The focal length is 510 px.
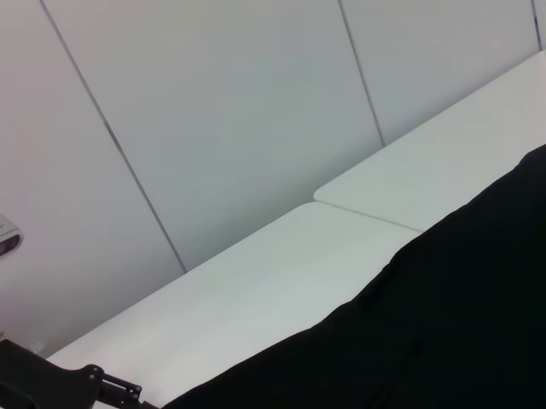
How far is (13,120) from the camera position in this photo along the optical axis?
658mm

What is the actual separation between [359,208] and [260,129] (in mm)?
212

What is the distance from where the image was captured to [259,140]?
0.81 meters

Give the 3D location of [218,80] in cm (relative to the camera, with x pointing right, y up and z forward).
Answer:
(-8.6, 18.5, 75.6)

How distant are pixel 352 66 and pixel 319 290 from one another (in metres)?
0.44

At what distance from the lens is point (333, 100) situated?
0.84 metres

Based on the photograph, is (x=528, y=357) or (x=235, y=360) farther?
(x=235, y=360)

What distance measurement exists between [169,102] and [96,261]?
9.83 inches

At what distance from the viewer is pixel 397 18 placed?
2.810 ft

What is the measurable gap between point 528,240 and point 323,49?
460mm

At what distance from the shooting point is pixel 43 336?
738mm

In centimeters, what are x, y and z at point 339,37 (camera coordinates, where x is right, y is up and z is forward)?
(9.7, 26.9, 82.1)

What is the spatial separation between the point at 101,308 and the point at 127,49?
36.9 centimetres

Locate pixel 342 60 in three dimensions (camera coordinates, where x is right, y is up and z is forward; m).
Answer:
(0.104, 0.236, 0.833)

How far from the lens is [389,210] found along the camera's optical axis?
0.66 metres

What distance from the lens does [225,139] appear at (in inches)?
30.81

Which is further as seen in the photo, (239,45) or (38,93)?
(239,45)

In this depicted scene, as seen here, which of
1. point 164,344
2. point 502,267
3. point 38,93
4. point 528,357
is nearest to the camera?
point 528,357

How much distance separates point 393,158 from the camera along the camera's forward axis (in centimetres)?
80.7

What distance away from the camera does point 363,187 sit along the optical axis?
0.76 meters

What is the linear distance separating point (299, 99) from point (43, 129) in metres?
0.37

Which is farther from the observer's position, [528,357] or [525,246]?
[525,246]

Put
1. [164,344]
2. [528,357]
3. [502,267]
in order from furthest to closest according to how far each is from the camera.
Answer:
[164,344] > [502,267] > [528,357]
